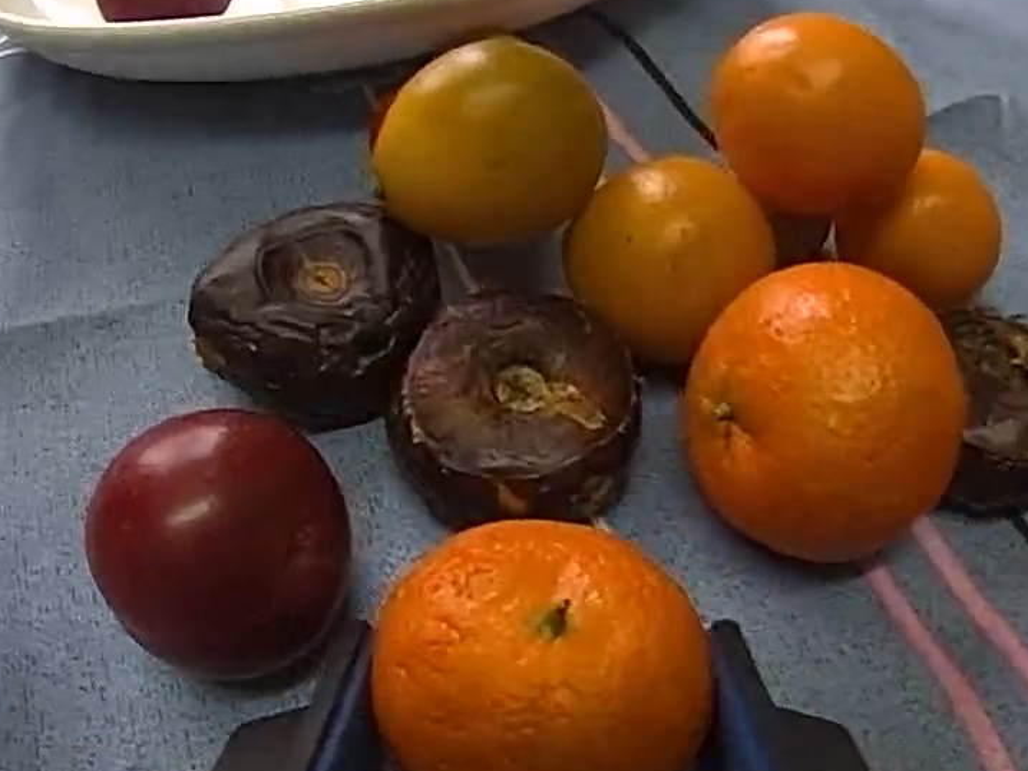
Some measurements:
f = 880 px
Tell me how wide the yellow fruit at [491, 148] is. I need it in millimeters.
I'd say 41 millimeters.

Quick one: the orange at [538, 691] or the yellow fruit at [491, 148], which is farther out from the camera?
I'd go with the yellow fruit.

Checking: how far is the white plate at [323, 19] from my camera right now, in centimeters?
18 centimeters, roughly.

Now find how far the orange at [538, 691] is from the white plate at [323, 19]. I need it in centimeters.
approx 15 centimeters

